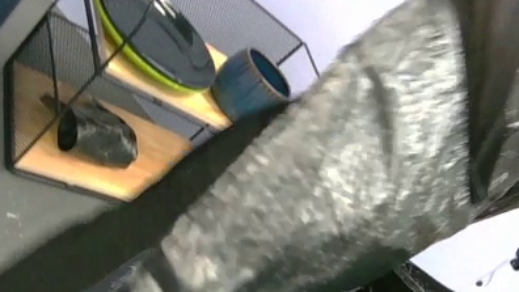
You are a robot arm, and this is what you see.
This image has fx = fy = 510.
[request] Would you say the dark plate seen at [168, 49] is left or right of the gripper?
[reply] Left
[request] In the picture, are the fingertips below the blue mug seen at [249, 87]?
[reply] Yes
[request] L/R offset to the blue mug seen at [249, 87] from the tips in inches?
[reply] Left by 0.8 inches
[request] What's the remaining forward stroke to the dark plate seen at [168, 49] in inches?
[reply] ~13.8 inches
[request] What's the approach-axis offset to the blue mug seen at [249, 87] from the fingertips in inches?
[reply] ~14.5 inches
